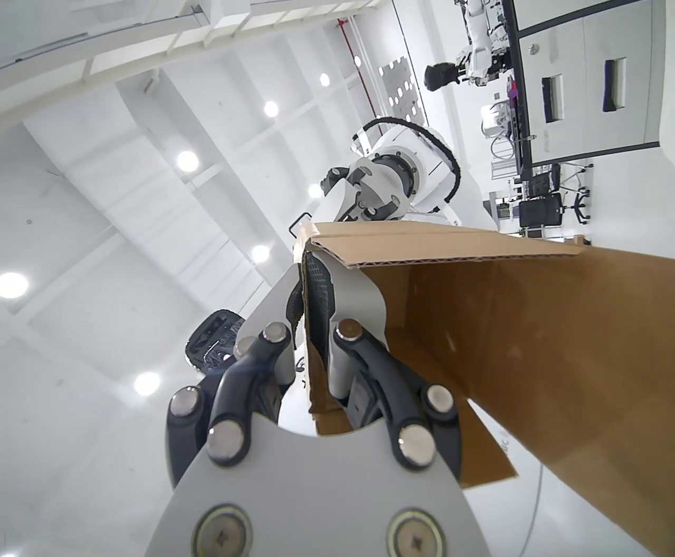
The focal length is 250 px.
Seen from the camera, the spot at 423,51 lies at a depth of 5.464 m.
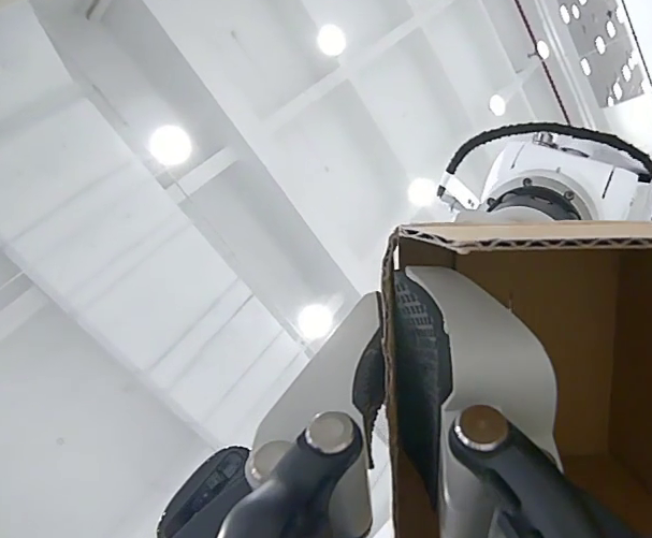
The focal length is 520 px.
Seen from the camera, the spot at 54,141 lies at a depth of 4.864 m.
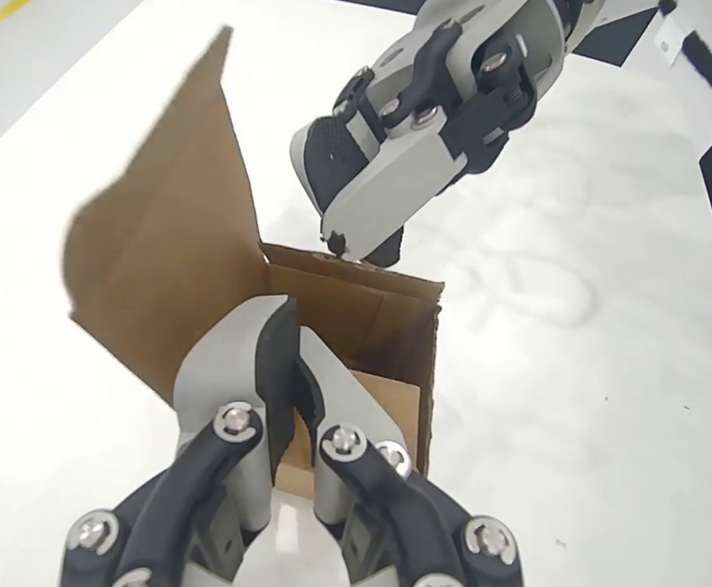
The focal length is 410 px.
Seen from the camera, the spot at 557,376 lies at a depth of 0.266 m.
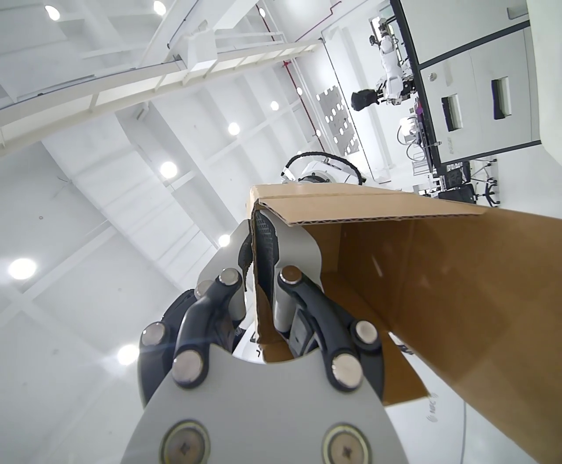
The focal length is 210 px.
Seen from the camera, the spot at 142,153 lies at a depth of 4.746 m.
